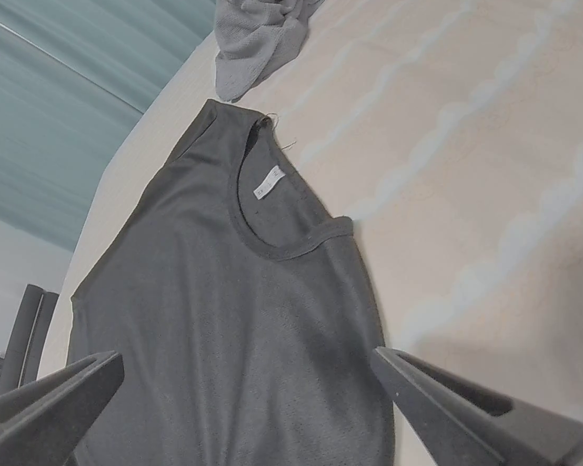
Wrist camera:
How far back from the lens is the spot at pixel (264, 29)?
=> 29.8 centimeters, roughly.
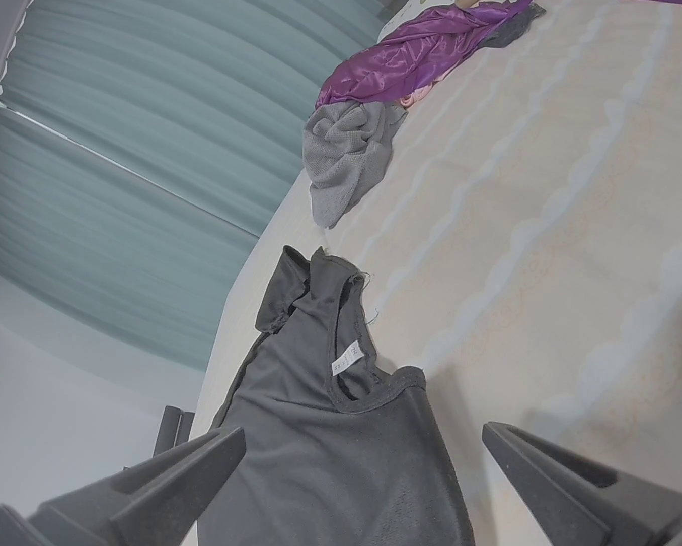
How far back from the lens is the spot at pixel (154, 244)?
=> 167.0 centimeters, roughly.
